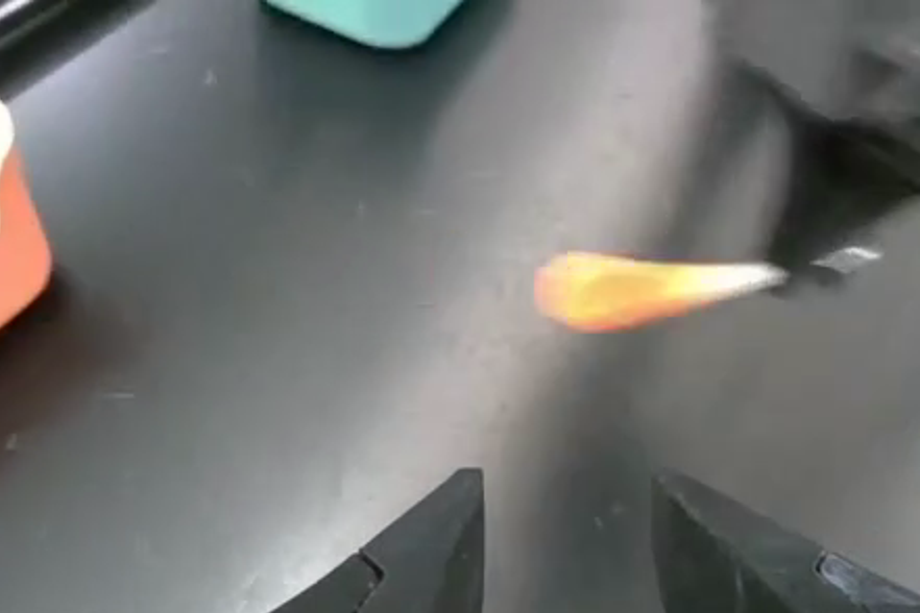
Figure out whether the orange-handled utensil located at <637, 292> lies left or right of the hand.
Confirmed: right.
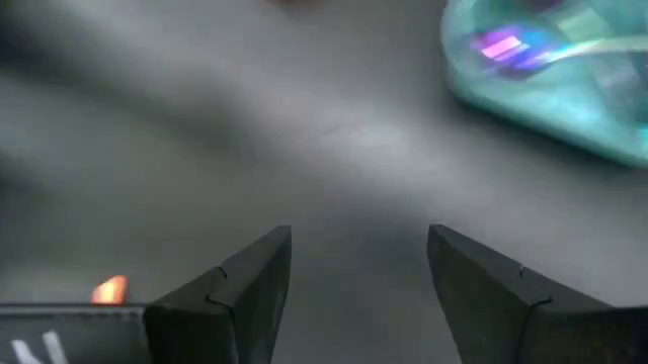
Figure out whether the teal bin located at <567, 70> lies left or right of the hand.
Confirmed: right.
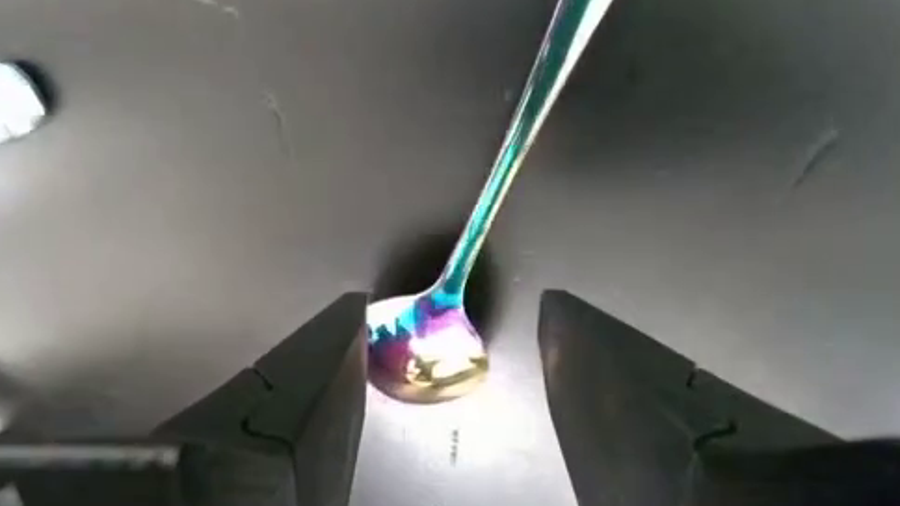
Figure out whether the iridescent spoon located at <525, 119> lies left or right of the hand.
Confirmed: right.
